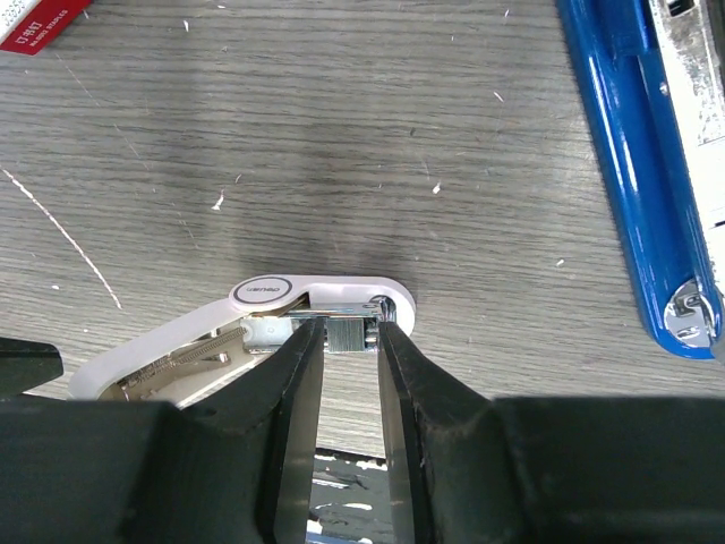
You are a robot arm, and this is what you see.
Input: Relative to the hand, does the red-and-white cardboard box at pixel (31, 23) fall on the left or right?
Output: left
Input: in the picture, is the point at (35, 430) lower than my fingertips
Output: yes
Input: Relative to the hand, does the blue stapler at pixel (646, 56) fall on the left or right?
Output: right
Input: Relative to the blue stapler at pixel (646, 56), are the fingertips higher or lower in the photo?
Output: lower
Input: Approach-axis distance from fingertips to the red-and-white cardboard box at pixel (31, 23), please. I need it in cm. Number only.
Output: 6.3
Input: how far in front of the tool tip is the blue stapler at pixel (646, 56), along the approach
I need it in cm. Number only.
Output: 2.4
